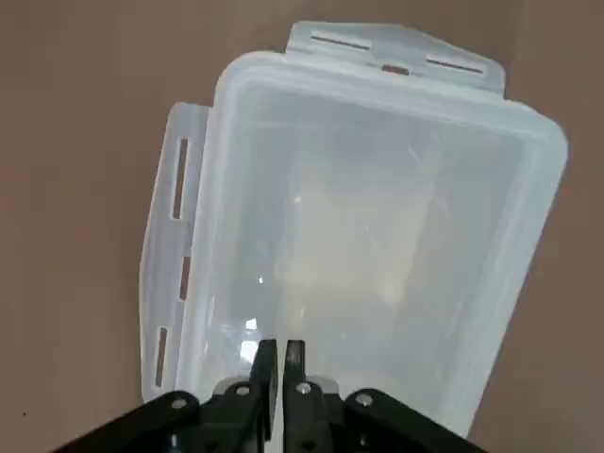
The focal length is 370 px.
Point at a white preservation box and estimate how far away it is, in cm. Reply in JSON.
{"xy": [363, 221], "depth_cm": 28.0}
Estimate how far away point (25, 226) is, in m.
0.296
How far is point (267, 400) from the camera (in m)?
0.122
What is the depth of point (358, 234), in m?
0.283
